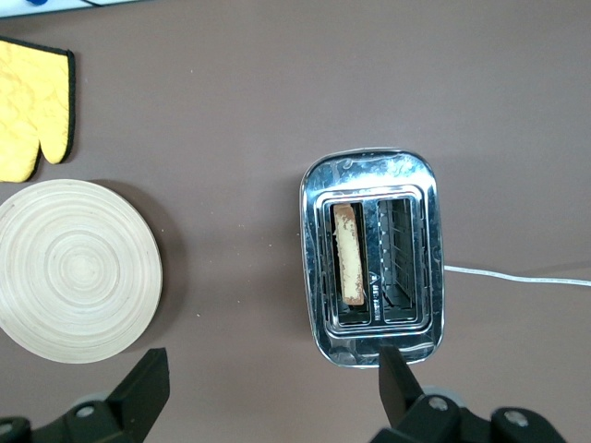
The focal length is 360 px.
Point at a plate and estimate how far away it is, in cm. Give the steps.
Position in the image: (80, 267)
Endpoints: (81, 181), (81, 363)
Size in pixels = 363 - 181 = 182 px
Actual size ≈ 30.9 cm
Depth = focal length × actual size / size in pixels = 360 × 30.9 / 182 = 61.1 cm
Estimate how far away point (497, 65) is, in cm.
54.2
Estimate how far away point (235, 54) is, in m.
0.564
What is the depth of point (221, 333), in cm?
60.8
